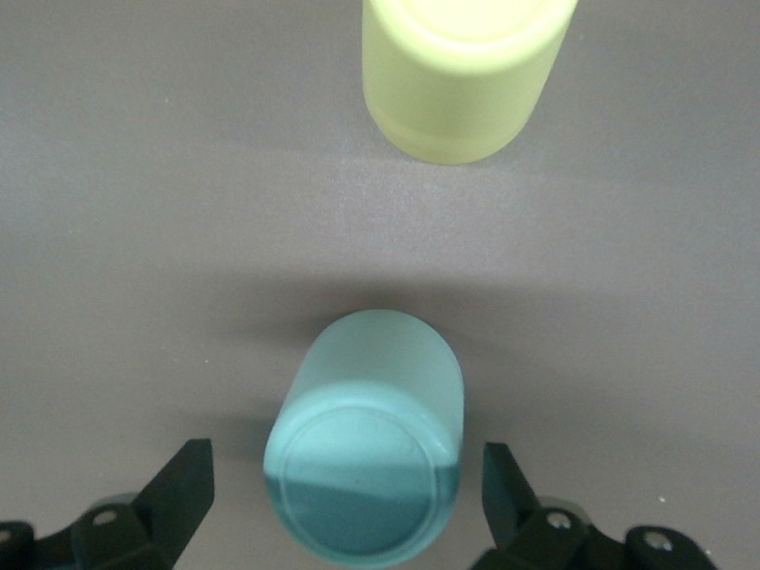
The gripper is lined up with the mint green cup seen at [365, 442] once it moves 0.01 m to the right and 0.02 m up.
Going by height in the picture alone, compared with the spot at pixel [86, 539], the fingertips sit higher.
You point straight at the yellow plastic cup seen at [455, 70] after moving 0.03 m to the right and 0.12 m up.
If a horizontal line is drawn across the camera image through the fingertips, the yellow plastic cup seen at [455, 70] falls above it.
